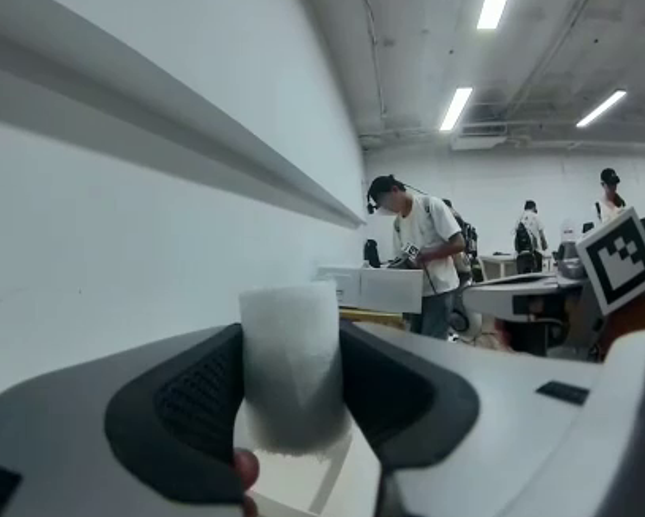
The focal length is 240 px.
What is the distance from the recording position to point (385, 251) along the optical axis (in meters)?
4.920

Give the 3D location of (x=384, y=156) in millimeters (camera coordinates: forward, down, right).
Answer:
(4617, -2051, 1323)

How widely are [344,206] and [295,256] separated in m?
1.039

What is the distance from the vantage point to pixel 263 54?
63.9 cm

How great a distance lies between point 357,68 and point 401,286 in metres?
2.412

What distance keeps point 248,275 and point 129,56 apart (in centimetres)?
81.1

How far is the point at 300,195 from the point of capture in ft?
4.837

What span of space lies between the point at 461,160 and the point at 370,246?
255.8cm

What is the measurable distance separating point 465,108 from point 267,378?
4.858 metres

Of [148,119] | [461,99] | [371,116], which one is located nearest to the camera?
[148,119]

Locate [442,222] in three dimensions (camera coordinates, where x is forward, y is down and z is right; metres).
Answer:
(1.377, -0.192, 0.721)

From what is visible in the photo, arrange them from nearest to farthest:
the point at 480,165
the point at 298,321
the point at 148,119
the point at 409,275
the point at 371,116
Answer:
1. the point at 298,321
2. the point at 148,119
3. the point at 409,275
4. the point at 371,116
5. the point at 480,165

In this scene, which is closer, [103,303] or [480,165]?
[103,303]

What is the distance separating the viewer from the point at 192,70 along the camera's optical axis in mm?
357

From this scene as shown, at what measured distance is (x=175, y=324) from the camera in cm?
57.6

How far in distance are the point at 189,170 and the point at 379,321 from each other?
1251 mm

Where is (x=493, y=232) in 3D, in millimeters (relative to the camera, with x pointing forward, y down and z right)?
(4332, -388, 3379)

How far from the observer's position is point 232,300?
836 millimetres

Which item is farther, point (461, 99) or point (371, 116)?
point (371, 116)

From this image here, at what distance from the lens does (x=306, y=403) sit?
0.092 meters

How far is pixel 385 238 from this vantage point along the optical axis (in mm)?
4912

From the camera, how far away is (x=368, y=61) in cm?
207.3

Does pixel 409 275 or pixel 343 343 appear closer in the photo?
pixel 343 343
